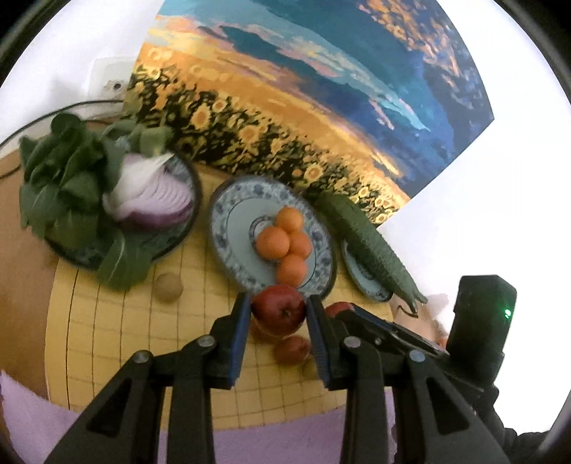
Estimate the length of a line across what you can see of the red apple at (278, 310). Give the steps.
Actual size: about 3.0 cm
Edges: (272, 285), (285, 336)
Size in pixels = sqrt((285 - 272)^2 + (336 - 285)^2) = 53 px
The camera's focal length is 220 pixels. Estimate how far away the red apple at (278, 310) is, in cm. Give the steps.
Depth = focal length * actual size / size in pixels = 220 * 3.0 / 53 = 12.5 cm
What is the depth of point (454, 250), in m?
0.375
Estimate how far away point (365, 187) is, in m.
0.338
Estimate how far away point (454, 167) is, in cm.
30.4
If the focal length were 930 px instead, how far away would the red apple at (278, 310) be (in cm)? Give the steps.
Depth = focal length * actual size / size in pixels = 930 * 3.0 / 53 = 52.6 cm
